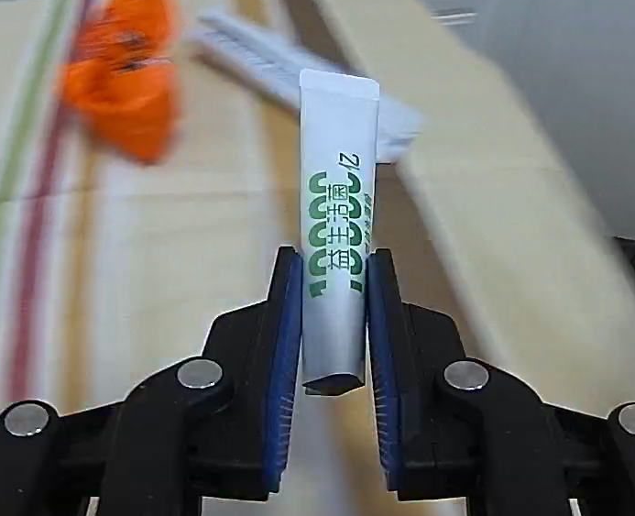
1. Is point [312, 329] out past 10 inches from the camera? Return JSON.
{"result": false}
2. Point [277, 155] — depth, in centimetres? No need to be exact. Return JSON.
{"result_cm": 26}
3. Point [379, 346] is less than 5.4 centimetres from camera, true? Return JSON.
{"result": false}
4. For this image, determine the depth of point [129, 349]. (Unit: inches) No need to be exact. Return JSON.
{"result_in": 8}
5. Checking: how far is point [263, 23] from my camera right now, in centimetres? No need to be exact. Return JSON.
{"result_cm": 34}
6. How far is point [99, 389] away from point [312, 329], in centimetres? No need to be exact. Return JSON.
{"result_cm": 10}
